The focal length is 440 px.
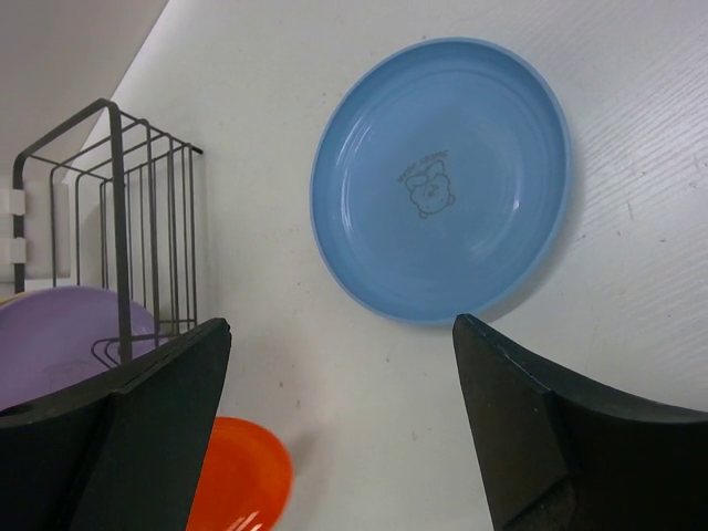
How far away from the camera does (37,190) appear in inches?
20.96

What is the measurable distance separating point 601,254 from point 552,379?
0.207 m

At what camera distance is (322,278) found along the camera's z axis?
0.387 metres

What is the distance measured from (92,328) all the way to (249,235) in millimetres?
198

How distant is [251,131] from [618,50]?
1.058 ft

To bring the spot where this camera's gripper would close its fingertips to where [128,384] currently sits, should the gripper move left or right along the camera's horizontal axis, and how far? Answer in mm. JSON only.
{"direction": "left", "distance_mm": 41}

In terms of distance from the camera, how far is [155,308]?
1.653 feet

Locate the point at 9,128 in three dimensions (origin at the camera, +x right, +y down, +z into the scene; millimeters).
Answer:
(-469, -189, 584)

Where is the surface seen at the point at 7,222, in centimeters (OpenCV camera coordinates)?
(-41.3, -5.4, 51.1)

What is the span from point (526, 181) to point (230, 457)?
27.9 centimetres

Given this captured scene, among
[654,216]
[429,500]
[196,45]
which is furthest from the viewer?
[196,45]

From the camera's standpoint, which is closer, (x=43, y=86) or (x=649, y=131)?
(x=649, y=131)

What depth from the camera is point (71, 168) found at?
1.790 ft

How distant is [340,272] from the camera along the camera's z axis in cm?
35.0

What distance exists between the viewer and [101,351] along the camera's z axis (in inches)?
18.32

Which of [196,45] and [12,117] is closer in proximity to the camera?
[196,45]

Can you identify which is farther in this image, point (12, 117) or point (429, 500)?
point (12, 117)

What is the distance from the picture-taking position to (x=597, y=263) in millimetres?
263

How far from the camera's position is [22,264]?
0.517 m

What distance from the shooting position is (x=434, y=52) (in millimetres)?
309

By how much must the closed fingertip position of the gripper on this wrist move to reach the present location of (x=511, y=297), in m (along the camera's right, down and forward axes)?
(0.109, 0.000, 0.143)

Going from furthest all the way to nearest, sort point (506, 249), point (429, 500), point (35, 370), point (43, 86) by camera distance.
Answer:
1. point (43, 86)
2. point (35, 370)
3. point (429, 500)
4. point (506, 249)

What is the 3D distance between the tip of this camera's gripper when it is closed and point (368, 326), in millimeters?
212

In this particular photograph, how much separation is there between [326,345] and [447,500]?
0.152 meters

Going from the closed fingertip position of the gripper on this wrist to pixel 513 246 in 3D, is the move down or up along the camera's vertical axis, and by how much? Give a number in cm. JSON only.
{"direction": "up", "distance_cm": 3.4}

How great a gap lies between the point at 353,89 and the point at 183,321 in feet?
1.000

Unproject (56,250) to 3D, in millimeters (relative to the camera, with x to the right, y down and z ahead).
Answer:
(-376, -23, 544)
